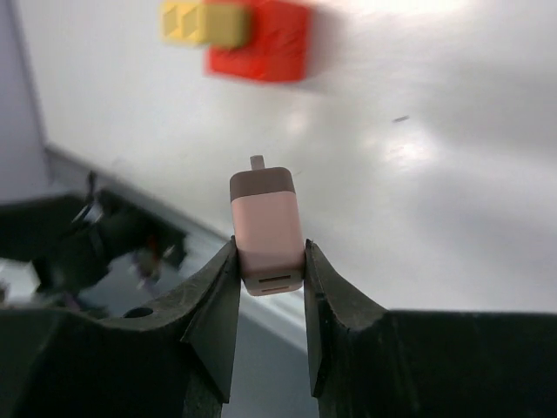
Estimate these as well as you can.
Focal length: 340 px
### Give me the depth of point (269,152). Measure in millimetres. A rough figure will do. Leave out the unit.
342

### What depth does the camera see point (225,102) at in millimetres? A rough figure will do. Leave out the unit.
351

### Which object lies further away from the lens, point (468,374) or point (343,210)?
point (343,210)

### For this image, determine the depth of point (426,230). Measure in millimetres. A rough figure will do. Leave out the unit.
276

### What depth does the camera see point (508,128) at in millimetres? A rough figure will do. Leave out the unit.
221

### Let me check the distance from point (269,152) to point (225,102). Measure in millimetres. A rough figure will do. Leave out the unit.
71

